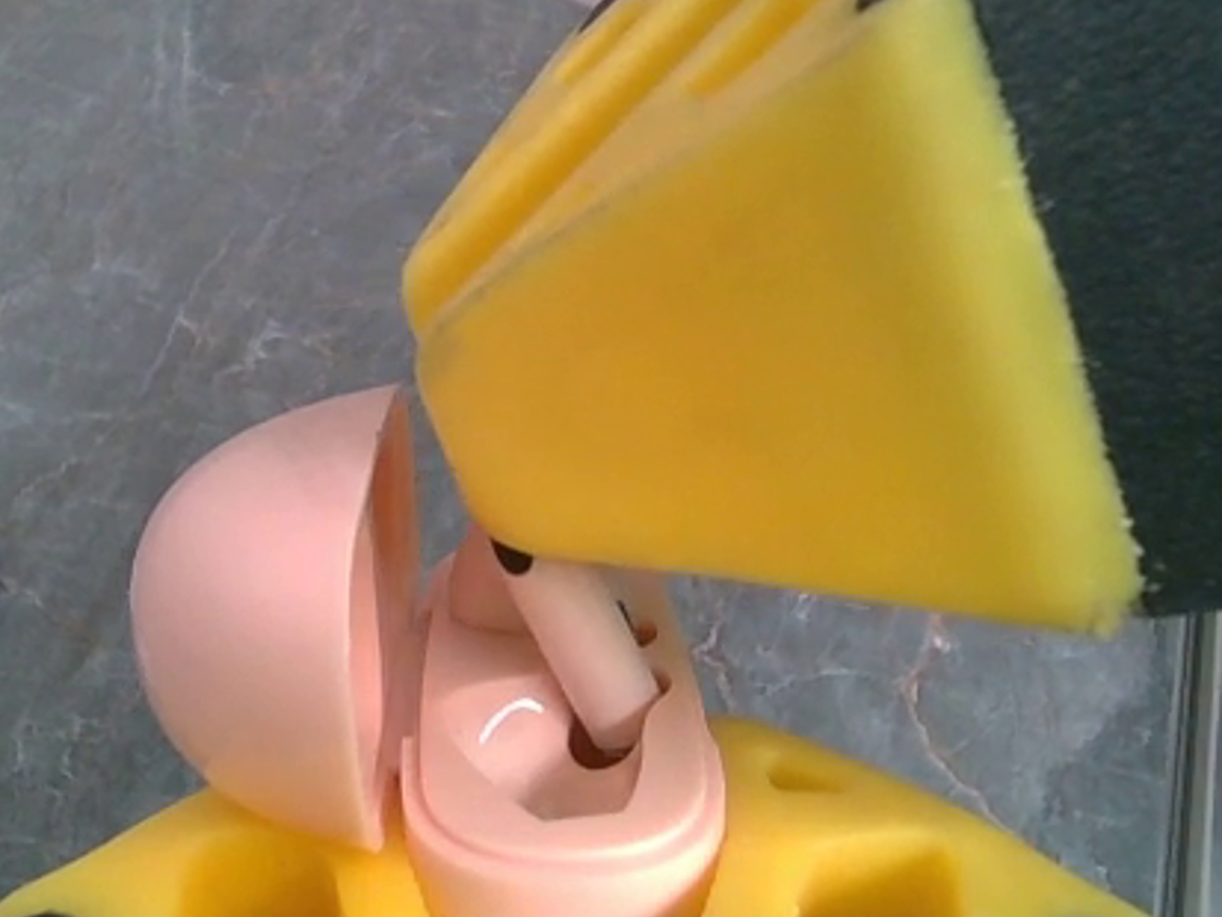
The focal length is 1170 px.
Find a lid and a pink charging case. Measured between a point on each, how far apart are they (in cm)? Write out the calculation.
Lid: pixel (276, 563), depth ≈ 6.6 cm
Pink charging case: pixel (321, 681), depth ≈ 6.2 cm
Difference across the image ≈ 0.6 cm
Depth difference = 6.6 - 6.2 = 0.4 cm
Straight-line distance = √(difference across the image² + depth difference²) = √(0.6² + 0.4²) = 0.7 cm
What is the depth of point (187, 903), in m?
0.065
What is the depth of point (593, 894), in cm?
6.4
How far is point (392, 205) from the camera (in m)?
0.502
